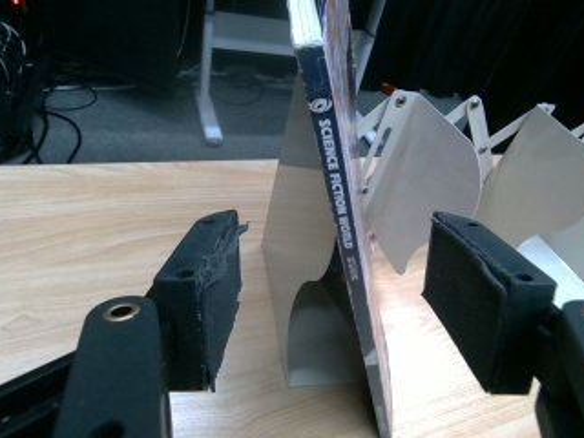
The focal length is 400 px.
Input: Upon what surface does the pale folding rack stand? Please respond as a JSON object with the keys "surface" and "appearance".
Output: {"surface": "tabletop", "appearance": "light wood grain"}
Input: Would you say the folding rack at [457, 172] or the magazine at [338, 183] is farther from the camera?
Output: The folding rack.
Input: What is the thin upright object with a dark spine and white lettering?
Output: A Science Fiction World magazine.
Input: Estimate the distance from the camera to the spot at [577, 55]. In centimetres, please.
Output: 117 cm.
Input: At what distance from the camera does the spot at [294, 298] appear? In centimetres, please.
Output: 25 cm.
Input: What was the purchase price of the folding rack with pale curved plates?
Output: The photo cannot show its price.
